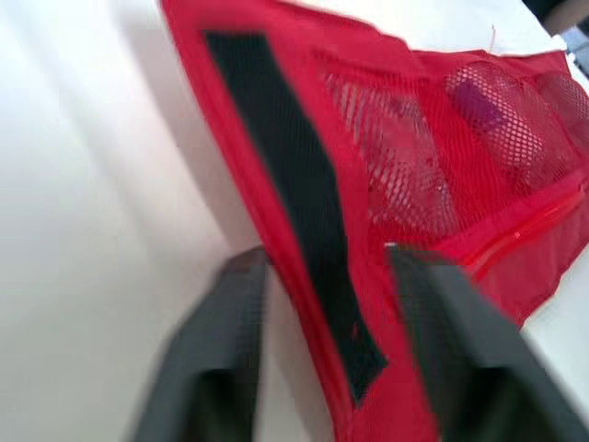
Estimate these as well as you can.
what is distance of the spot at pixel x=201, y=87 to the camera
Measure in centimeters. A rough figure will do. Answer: The spot at pixel x=201, y=87 sits about 11 cm away.
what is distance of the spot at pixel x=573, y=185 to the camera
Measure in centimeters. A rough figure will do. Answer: The spot at pixel x=573, y=185 sits about 21 cm away.
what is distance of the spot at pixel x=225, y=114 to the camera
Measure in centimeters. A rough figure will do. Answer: The spot at pixel x=225, y=114 sits about 10 cm away.
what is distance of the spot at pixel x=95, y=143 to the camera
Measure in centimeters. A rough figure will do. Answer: The spot at pixel x=95, y=143 sits about 11 cm away.
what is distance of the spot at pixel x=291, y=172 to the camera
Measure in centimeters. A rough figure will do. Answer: The spot at pixel x=291, y=172 sits about 11 cm away.
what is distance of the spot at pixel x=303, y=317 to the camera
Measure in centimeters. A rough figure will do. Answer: The spot at pixel x=303, y=317 sits about 10 cm away.
